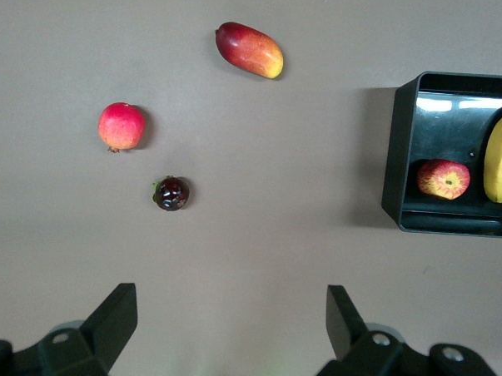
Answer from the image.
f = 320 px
Is the plain red round fruit @ (121,127) on the gripper's right or left side?
Left
Compute the up-down displacement of the oval red-yellow mango @ (250,50) from the gripper's pointing axis in the tool frame.
Up: 236 mm
What distance lies between the small dark round fruit @ (171,194) and the tips of the gripper?
About 415 mm
if the hand moves 200 mm straight ahead, does it still fall short of the plain red round fruit @ (121,127)
True or false?
True
